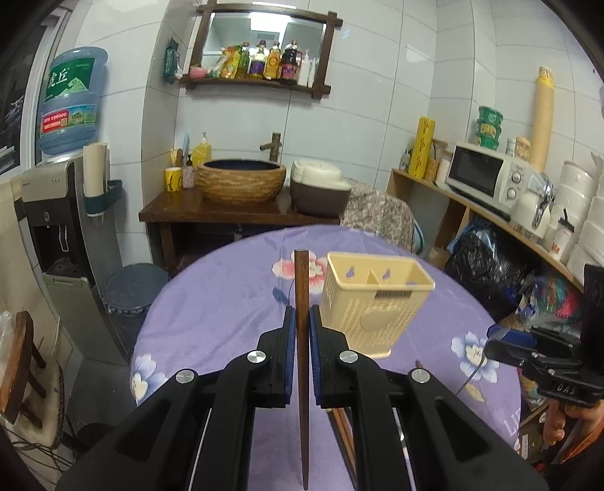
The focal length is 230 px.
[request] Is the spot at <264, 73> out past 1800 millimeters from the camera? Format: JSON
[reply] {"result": false}
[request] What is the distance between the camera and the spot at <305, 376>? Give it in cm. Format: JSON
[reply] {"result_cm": 12.5}
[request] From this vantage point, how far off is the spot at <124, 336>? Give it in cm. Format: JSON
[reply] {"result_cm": 66.8}
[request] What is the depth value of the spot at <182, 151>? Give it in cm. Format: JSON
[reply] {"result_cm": 97.7}
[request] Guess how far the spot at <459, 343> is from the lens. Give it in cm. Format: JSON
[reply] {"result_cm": 37.4}
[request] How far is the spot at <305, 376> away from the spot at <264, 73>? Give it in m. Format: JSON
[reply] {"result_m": 1.197}
